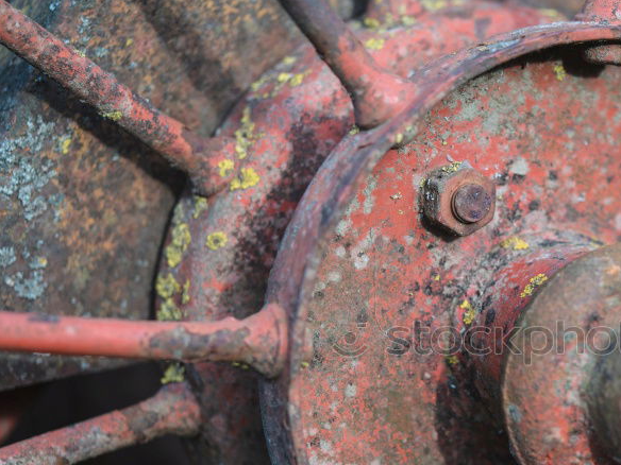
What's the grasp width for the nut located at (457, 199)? Around 2.1 cm across.
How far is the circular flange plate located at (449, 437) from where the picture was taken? The depth is 46.1 cm.
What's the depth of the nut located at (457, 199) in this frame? It's 43.7 cm away.
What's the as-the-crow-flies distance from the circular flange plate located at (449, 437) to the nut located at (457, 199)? It's about 7.3 cm.
